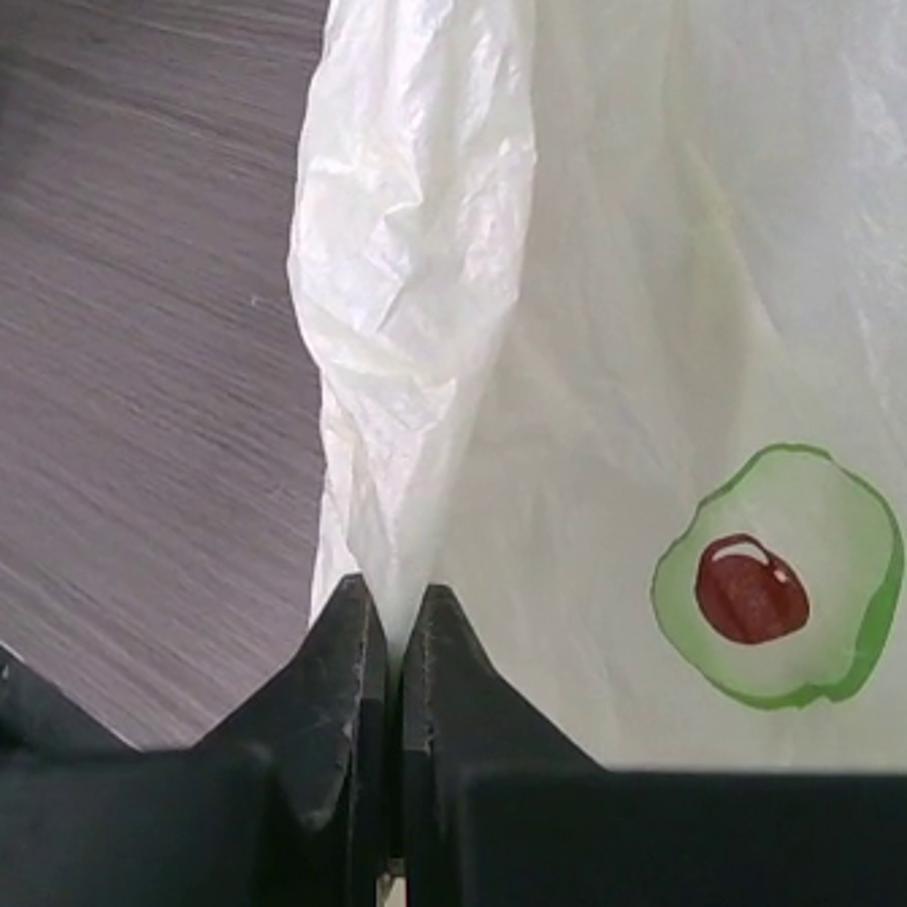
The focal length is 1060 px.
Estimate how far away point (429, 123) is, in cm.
15.7
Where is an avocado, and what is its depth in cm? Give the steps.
Pixel: (778, 588)
Edge pixels: (714, 686), (865, 480)
Size in the image = sqrt((865 - 714)^2 + (686 - 480)^2) = 255 px
Physical size: about 7.4 cm
Distance from the camera = focal length * physical size / size in the image = 1060 * 7.4 / 255 = 30.8 cm
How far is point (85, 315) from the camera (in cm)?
43.3
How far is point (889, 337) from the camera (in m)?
0.306
